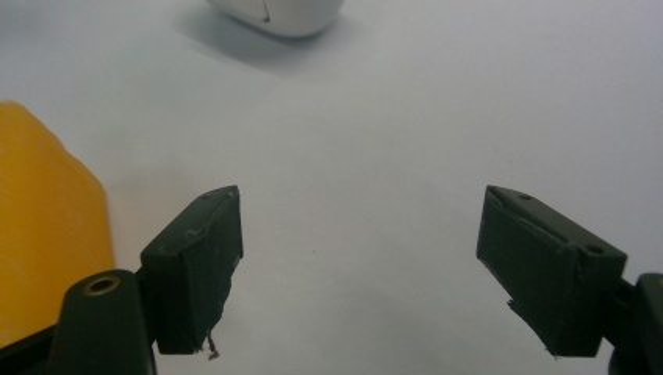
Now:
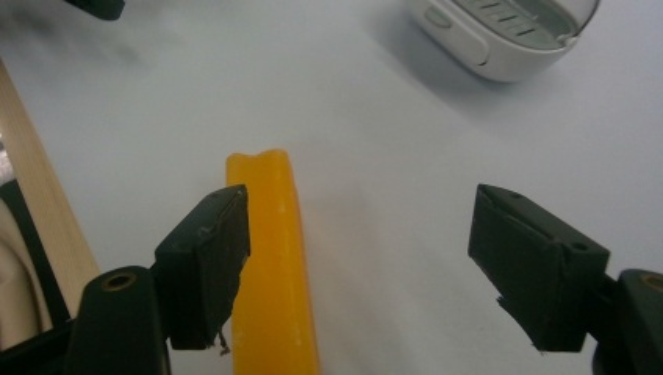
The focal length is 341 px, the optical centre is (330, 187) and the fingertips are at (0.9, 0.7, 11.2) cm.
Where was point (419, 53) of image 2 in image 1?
[227, 35]
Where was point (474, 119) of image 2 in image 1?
[285, 76]
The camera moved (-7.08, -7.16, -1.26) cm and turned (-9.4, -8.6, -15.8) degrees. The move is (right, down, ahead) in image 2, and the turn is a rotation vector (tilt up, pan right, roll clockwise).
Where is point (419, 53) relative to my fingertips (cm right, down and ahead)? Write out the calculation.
Match in image 1: (227, 35)
Lens distortion: small
Corrected for the turn = (227, 35) rotated by (9.4, 8.6, 15.8) degrees = (329, -50)
Disparity in y = -50 − 53 = -103 px
Pixels from centre = -50 − 187 = -237 px
Depth = (focal length × move down − pixels from centre × move ahead) ÷ disparity = (341 × (-7.16) − (-237) × (-1.26)) ÷ (-103) = (-2441.56 − 298.62) ÷ (-103) = -2740.18 ÷ (-103) = 26.6 cm
Right of the camera = (x − centre x) × depth ÷ focal length = (419 − 330) × 26.6 ÷ 341 = 6.9 cm
Down from the camera = (y − centre y) × depth ÷ focal length = (53 − 187) × 26.6 ÷ 341 = -10.5 cm
From the fingertips = (right, down, depth) − fingertips = (6.9, -10.5, 26.6) − (0.9, 0.7, 11.2) = (6.0, -11.2, 15.4) cm
Between the fingers? no
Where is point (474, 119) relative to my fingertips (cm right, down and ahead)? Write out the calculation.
Match in image 1: (285, 76)
Lens distortion: small
Corrected for the turn = (285, 76) rotated by (9.4, 8.6, 15.8) degrees = (377, 9)
Disparity in y = 9 − 119 = -110 px
Pixels from centre = 9 − 187 = -178 px
Depth = (focal length × move down − pixels from centre × move ahead) ÷ disparity = (341 × (-7.16) − (-178) × (-1.26)) ÷ (-110) = (-2441.56 − 224.28) ÷ (-110) = -2665.84 ÷ (-110) = 24.2 cm
Right of the camera = (x − centre x) × depth ÷ focal length = (474 − 330) × 24.2 ÷ 341 = 10.2 cm
Down from the camera = (y − centre y) × depth ÷ focal length = (119 − 187) × 24.2 ÷ 341 = -4.8 cm
From the fingertips = (right, down, depth) − fingertips = (10.2, -4.8, 24.2) − (0.9, 0.7, 11.2) = (9.3, -5.5, 13.0) cm
Between the fingers? no
